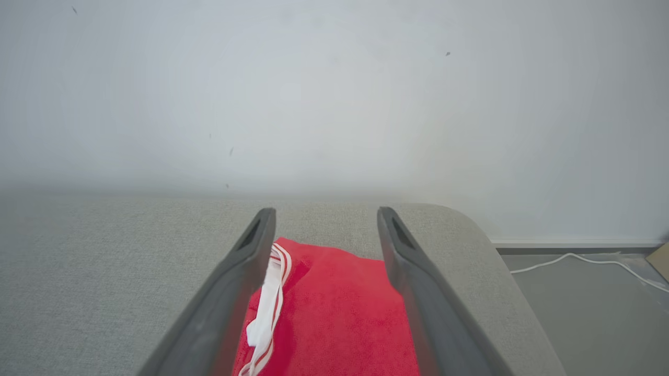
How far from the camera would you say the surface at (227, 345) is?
64 millimeters
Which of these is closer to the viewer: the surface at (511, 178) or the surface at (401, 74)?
the surface at (401, 74)
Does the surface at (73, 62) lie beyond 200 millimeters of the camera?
yes
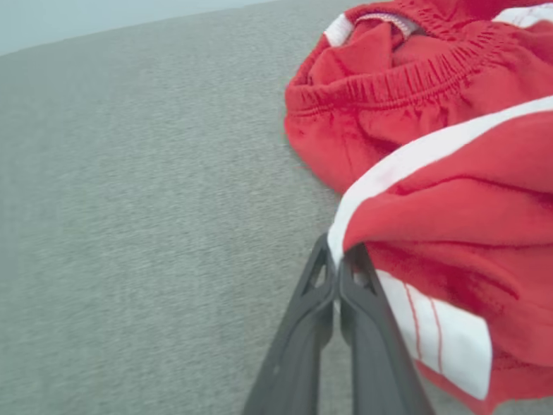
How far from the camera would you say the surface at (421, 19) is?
183 millimeters
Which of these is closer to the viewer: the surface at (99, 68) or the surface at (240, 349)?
the surface at (240, 349)
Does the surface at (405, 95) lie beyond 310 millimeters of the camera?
no
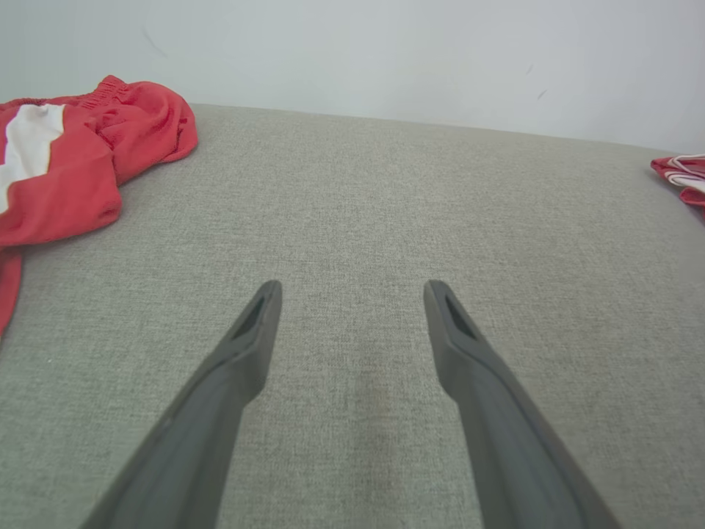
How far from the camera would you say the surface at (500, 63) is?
516 millimeters
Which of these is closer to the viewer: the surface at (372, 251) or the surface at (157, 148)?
the surface at (372, 251)
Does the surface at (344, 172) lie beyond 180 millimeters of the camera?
yes
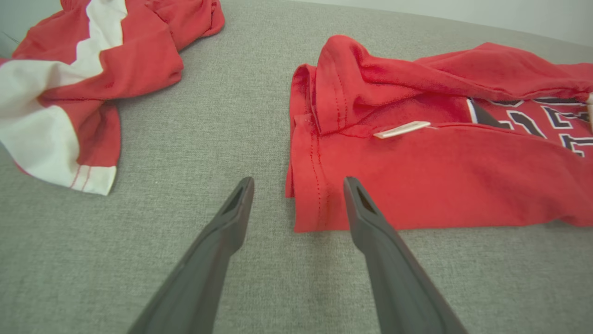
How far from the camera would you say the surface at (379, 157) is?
137 millimeters
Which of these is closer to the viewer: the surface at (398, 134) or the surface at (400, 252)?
the surface at (400, 252)
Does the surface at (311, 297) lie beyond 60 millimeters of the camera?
yes
